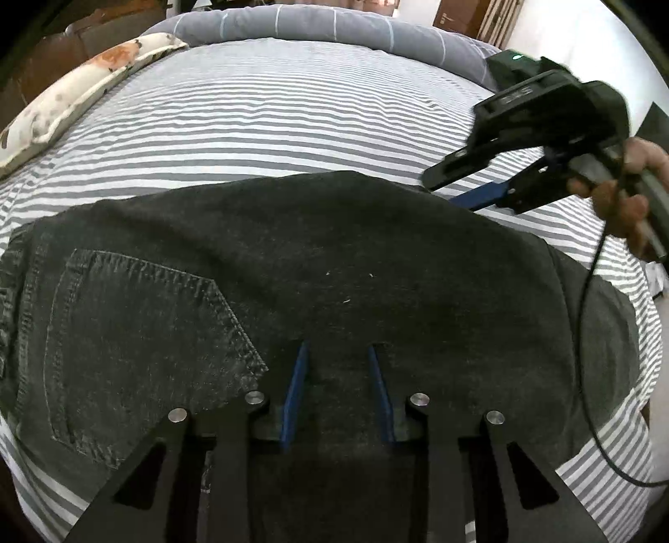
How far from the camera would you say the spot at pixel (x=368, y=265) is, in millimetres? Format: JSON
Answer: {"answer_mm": 139}
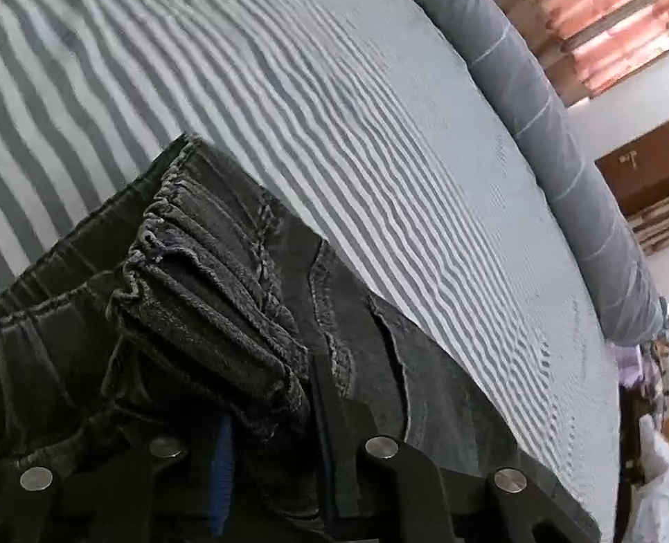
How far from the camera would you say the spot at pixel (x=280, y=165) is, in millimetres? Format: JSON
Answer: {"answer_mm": 261}
